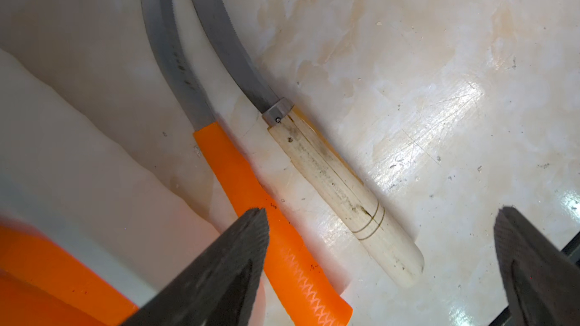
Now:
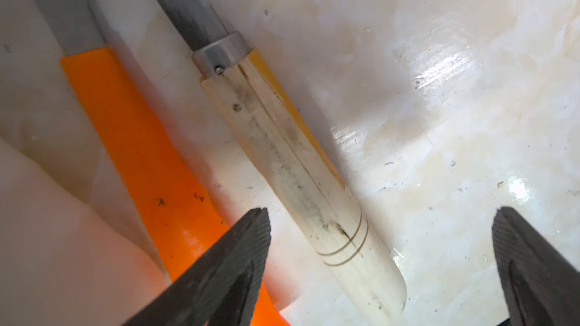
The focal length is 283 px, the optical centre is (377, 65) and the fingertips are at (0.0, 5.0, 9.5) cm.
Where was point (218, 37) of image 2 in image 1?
[274, 102]
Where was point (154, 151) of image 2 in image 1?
[246, 178]
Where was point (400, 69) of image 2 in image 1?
[385, 100]
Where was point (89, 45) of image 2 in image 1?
[207, 122]
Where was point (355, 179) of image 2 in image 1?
[371, 181]
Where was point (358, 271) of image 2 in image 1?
[382, 240]
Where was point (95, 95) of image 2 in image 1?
[213, 150]
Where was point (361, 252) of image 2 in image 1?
[381, 226]
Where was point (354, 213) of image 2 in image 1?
[372, 200]
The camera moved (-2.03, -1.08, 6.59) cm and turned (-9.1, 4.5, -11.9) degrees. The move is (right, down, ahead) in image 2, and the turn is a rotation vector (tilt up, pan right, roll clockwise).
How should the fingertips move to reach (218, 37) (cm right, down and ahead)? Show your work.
Same point in image 1: (274, 102)
Lens distortion: small
Without the rotation = (274, 102) rotated by (9.1, -4.5, 11.9) degrees = (247, 33)
Disparity in x = 247 - 218 = 29 px
Pixels from centre = 247 - 377 = -130 px
Depth = (focal length * move right - pixels from centre * move ahead) / disparity = (283 * (-2.03) - (-130) * 6.59) / 29 = (-574.49 - (-856.7)) / 29 = 282.21 / 29 = 9.7 cm
Right of the camera = (x - centre x) * depth / focal length = (218 - 377) * 9.7 / 283 = -5.4 cm
Down from the camera = (y - centre y) * depth / focal length = (37 - 65) * 9.7 / 283 = -1.0 cm
From the fingertips = (right, down, depth) - fingertips = (-5.4, -1.0, 9.7) - (0.0, 5.0, 9.5) = (-5.4, -6.0, 0.2) cm
Would the fingertips close on that exact spot? no
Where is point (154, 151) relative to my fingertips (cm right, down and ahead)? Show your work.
Same point in image 1: (246, 178)
Lens distortion: small
Without the rotation = (246, 178) rotated by (9.1, -4.5, 11.9) degrees = (208, 101)
Disparity in x = 208 - 154 = 54 px
Pixels from centre = 208 - 377 = -169 px
Depth = (focal length * move right - pixels from centre * move ahead) / disparity = (283 * (-2.03) - (-169) * 6.59) / 54 = (-574.49 - (-1113.71)) / 54 = 539.22 / 54 = 10.0 cm
Right of the camera: about -7.9 cm
Down from the camera: about 2.8 cm
From the fingertips = (right, down, depth) - fingertips = (-7.9, 2.8, 10.0) - (0.0, 5.0, 9.5) = (-7.9, -2.2, 0.5) cm
Would the fingertips close on that exact spot? no
